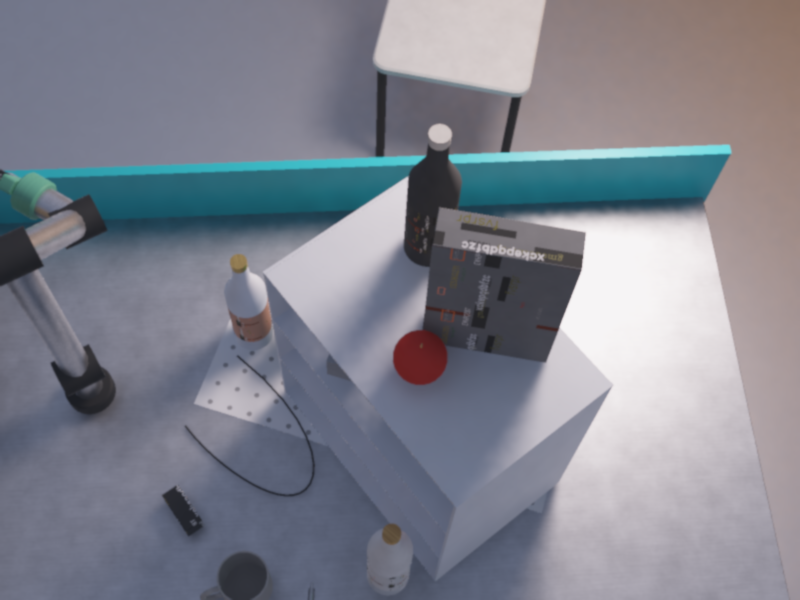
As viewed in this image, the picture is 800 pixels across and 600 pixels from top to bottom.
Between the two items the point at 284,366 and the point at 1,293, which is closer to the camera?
the point at 284,366

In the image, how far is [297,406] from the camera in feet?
6.837

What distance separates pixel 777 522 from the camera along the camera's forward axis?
2907 mm

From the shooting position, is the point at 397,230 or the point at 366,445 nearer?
the point at 397,230

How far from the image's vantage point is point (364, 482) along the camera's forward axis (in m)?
2.019

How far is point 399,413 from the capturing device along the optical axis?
156.0 cm

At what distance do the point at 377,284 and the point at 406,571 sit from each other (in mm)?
509

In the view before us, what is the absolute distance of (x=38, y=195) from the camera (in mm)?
1824

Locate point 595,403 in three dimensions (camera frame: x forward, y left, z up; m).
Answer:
(1.611, -0.291, -0.154)

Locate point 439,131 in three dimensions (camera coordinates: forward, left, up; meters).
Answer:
(1.415, -0.052, 0.220)

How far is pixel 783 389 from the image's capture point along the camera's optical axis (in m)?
3.078

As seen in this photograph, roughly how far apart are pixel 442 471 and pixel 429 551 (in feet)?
1.612

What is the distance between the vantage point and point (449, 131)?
1.416m

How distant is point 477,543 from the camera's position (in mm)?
1934

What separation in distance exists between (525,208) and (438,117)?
4.026 feet

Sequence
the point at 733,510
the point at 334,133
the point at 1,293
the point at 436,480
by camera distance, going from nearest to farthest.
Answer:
the point at 436,480, the point at 733,510, the point at 1,293, the point at 334,133

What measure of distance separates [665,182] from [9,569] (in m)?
1.488
